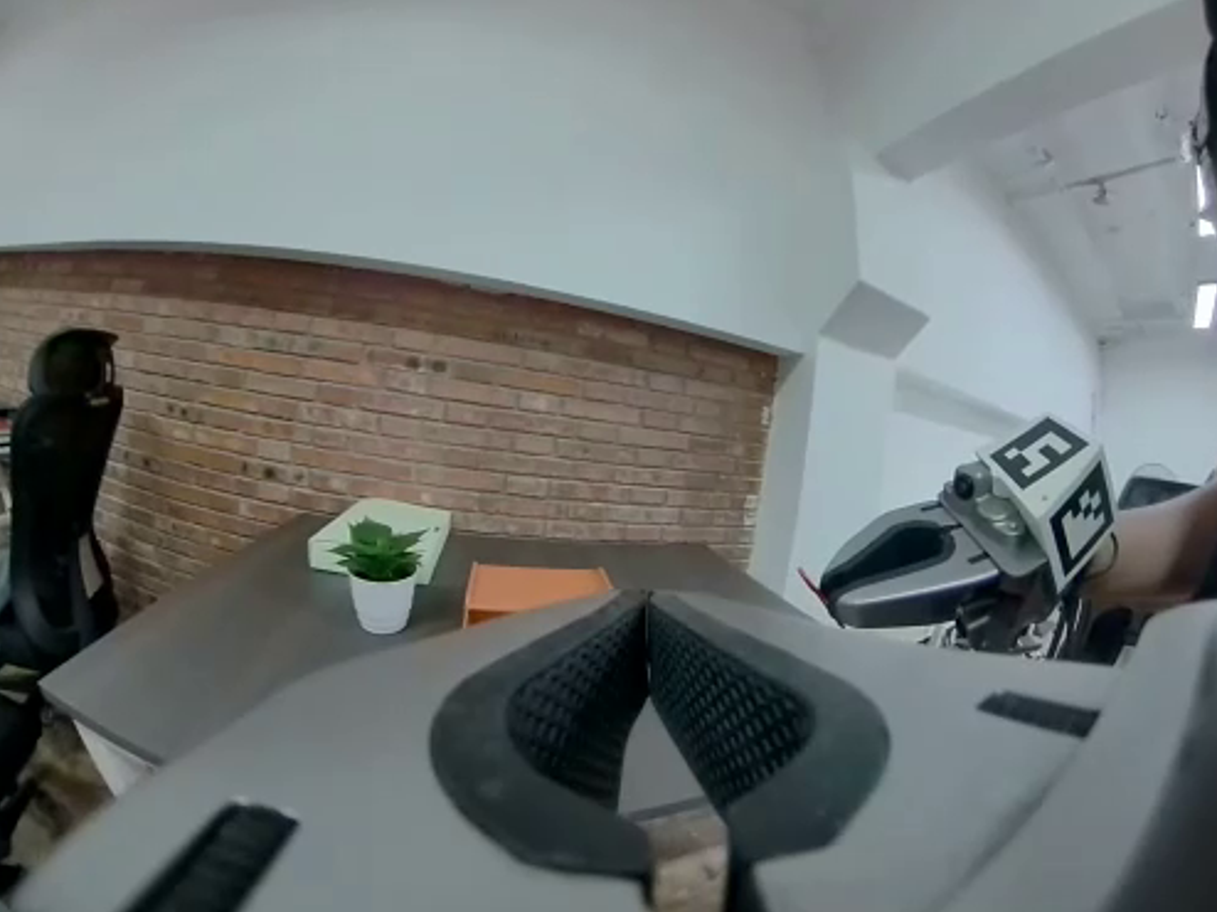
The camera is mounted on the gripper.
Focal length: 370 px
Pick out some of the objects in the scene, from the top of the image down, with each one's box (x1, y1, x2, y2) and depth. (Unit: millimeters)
1. light green box: [308, 498, 451, 584], 806 mm
2. potted green plant: [335, 518, 424, 633], 464 mm
3. orange box: [463, 562, 613, 626], 553 mm

